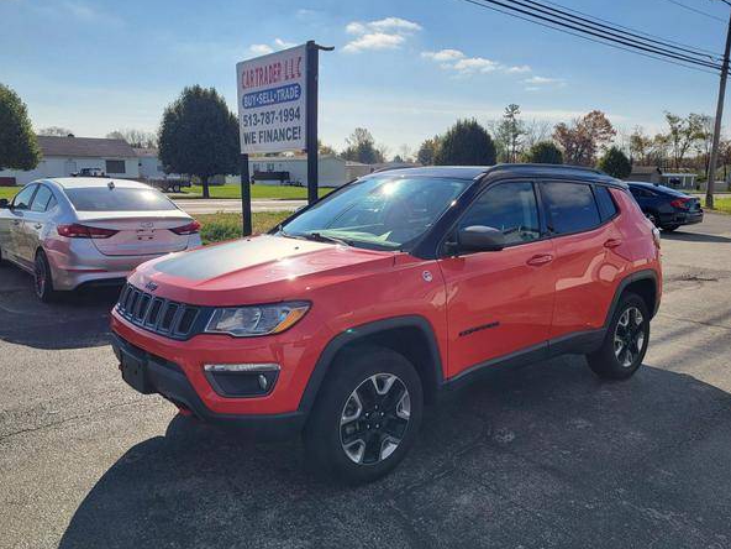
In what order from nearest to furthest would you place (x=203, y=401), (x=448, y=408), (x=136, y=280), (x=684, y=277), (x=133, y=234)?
1. (x=203, y=401)
2. (x=136, y=280)
3. (x=448, y=408)
4. (x=133, y=234)
5. (x=684, y=277)

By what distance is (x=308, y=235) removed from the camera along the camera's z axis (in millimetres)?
3956

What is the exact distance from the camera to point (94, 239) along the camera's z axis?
6.66m

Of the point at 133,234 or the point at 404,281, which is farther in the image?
the point at 133,234

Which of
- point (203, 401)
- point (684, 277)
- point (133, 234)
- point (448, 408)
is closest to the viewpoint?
point (203, 401)

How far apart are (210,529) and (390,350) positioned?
1254mm

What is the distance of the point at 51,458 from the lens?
346 cm

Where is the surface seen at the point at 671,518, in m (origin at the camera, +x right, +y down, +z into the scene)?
(1.54, 1.23, 2.91)

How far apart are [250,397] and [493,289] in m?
1.64

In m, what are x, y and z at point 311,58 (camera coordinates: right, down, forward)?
(-0.81, -3.25, 8.76)

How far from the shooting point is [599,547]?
267cm

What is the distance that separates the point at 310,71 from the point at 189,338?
684 cm

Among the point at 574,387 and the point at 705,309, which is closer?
the point at 574,387

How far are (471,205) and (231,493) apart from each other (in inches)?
86.1

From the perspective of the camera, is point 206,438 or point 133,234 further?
point 133,234

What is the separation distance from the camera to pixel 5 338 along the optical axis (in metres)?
5.80

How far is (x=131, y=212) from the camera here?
23.6ft

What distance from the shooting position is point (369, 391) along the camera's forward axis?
10.3 feet

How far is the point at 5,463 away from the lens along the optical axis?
340 cm

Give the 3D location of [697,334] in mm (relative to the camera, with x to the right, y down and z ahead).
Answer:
(3738, 675, 6498)

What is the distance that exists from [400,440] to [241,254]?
4.76 feet

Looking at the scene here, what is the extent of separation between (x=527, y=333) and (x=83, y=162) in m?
66.7

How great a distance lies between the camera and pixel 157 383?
9.96 ft
